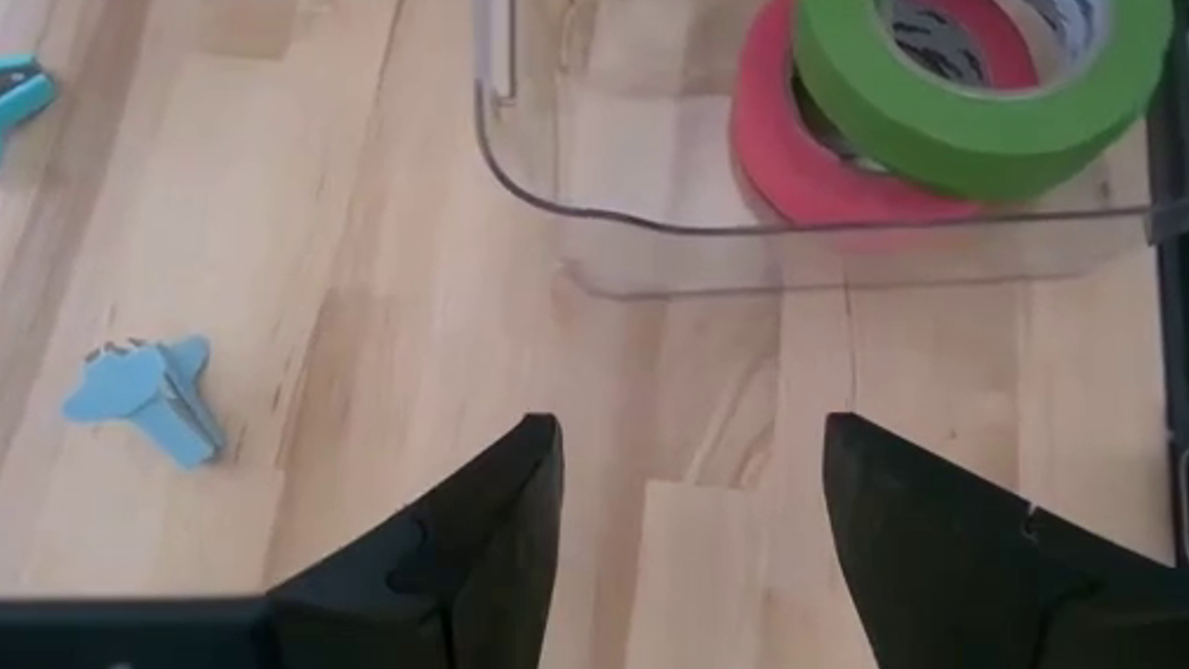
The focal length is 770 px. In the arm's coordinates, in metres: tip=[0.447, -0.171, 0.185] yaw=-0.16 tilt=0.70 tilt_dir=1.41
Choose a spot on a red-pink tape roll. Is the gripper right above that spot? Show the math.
Red-pink tape roll: at (820, 191)
Where the gripper would land: (660, 546)
Error right in the image ≈ 0.064 m
Error up in the image ≈ 0.133 m
Image right, in the arm's axes = (cos(yaw), sin(yaw)) = (cos(-0.16), sin(-0.16)) = (0.987, -0.159)
Image up, in the arm's axes = (-sin(yaw), cos(yaw)) = (0.159, 0.987)
Move = error right × image right + error up × image up = 0.064 × (0.987, -0.159) + 0.133 × (0.159, 0.987) = (0.084, 0.121) m
Goal = tip + move = (0.447, -0.171) + (0.084, 0.121) = (0.531, -0.050) m
Distance to move = √(0.084² + 0.121²) = 0.147 m
Lined up (within 0.02 m)? 0.147 ≥ 0.02, so no
